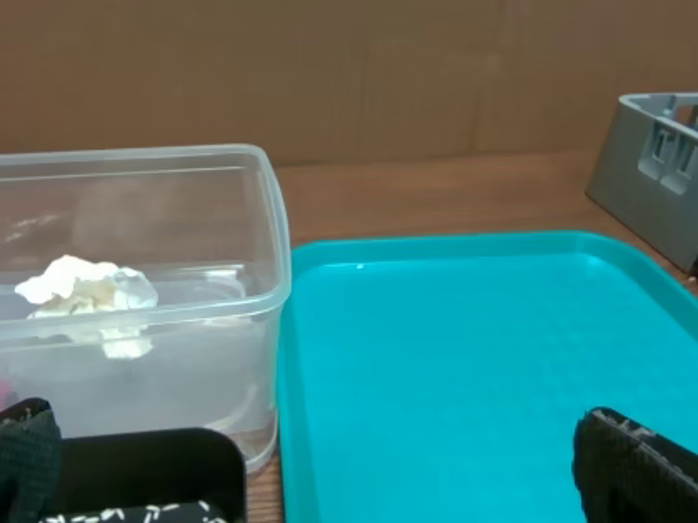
Prompt: left or right to line up w/ the teal tray at [463, 337]?
Response: right

Prompt: Distance the end effector must still advance to come level with the teal tray at [463, 337] in cm?
Response: 23

